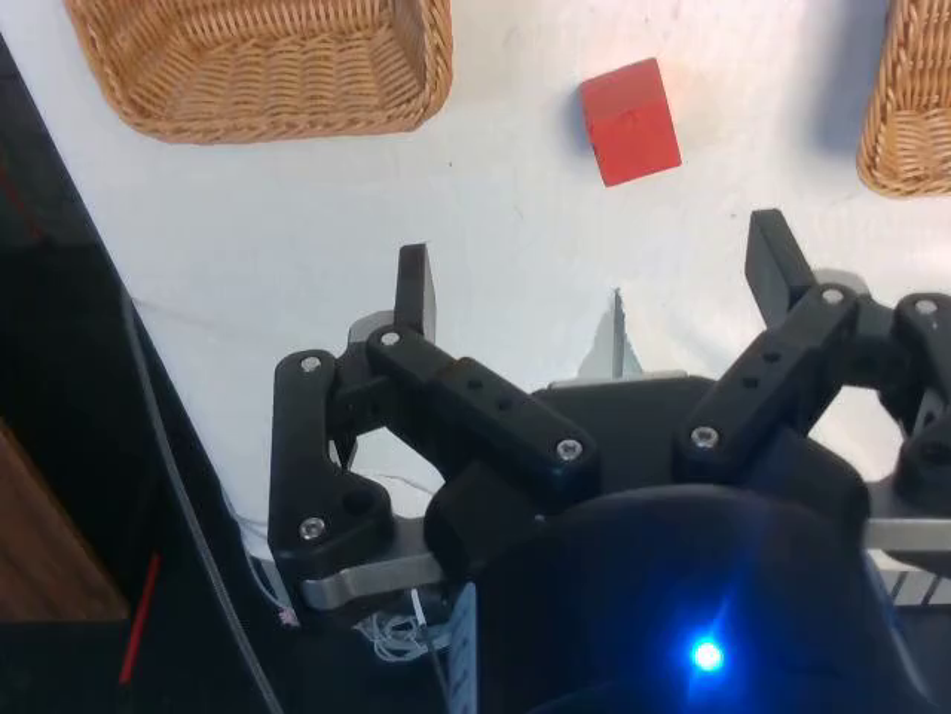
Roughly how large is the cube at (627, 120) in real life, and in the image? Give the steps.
Physical size: about 6.7 cm
Edges: (615, 70), (642, 175)
Apparent size = sqrt((642 - 615)^2 + (175 - 70)^2) = 108 px
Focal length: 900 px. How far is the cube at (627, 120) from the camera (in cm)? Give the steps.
Distance = focal length * physical size / apparent size = 900 * 6.7 / 108 = 55.8 cm
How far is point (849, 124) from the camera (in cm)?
59.0
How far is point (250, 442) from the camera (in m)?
0.838
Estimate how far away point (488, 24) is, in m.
0.544
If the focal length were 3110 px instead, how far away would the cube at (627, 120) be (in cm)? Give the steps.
Distance = focal length * physical size / apparent size = 3110 * 6.7 / 108 = 192.9 cm
